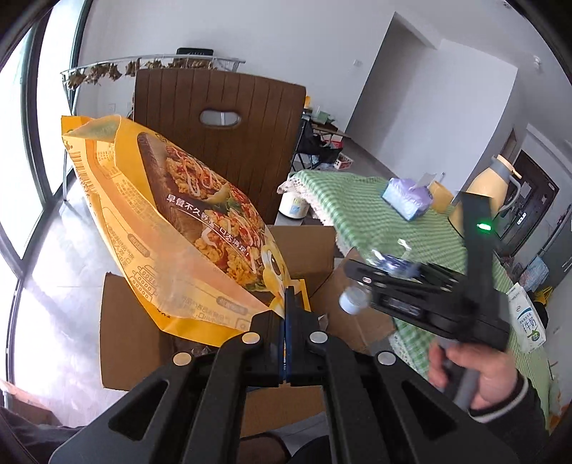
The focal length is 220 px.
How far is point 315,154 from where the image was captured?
1597 millimetres

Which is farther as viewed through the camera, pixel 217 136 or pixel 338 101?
pixel 338 101

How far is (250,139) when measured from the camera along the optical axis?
474 mm

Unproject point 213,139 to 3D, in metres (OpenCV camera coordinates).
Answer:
(-0.159, -0.205, 0.439)

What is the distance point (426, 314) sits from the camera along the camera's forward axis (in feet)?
0.39

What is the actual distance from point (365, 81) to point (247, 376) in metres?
3.10

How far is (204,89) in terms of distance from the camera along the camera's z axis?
1.228ft

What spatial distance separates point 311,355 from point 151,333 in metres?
0.24

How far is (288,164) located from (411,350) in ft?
1.58

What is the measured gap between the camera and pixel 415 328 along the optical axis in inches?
9.49

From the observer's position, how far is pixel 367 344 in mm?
296

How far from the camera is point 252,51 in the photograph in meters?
1.60

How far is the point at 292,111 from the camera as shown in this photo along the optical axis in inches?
18.74

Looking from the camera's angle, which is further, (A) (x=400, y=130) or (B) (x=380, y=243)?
(A) (x=400, y=130)

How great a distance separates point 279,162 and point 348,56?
96.77 inches

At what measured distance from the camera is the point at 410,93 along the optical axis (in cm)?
259.2

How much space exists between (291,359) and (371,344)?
282mm

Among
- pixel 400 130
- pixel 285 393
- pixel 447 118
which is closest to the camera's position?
pixel 285 393

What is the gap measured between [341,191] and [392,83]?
12.558ft

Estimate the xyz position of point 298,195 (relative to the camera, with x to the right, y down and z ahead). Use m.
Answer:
(0.027, -0.078, 0.473)

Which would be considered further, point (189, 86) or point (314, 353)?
point (189, 86)

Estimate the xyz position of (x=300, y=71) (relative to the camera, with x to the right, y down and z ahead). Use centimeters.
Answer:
(16.2, -173.8, 191.4)

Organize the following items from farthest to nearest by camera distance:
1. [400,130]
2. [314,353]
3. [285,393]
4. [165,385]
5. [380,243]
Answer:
[400,130] → [380,243] → [285,393] → [314,353] → [165,385]
